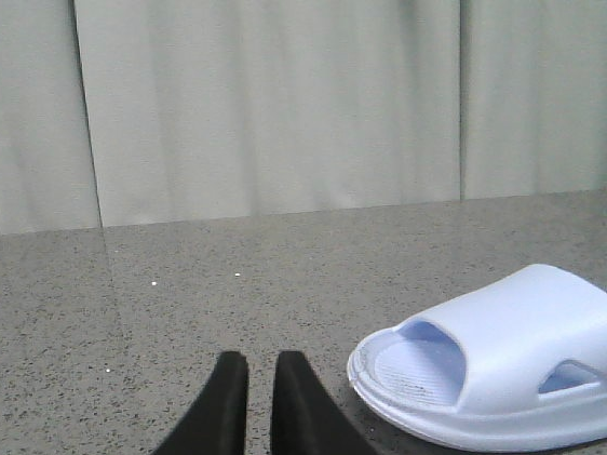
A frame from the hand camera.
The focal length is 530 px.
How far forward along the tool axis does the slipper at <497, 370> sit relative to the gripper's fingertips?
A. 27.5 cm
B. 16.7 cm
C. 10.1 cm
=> C
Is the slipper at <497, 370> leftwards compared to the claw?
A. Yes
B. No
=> B
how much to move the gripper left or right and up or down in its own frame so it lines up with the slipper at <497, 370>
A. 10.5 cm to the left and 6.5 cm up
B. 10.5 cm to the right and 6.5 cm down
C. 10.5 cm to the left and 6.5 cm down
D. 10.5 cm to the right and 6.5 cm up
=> B
